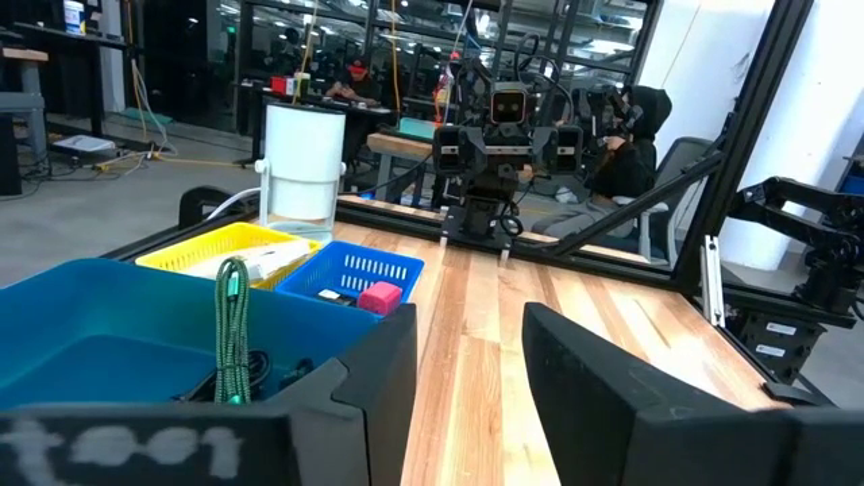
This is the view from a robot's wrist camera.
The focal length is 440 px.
Q: How much approach distance remains between the fingertips and the blue tray at <110, 321>?
A: ~226 millimeters.
Q: to reach the blue tray at <110, 321> do the jaws go right? (Y/N)
A: N.
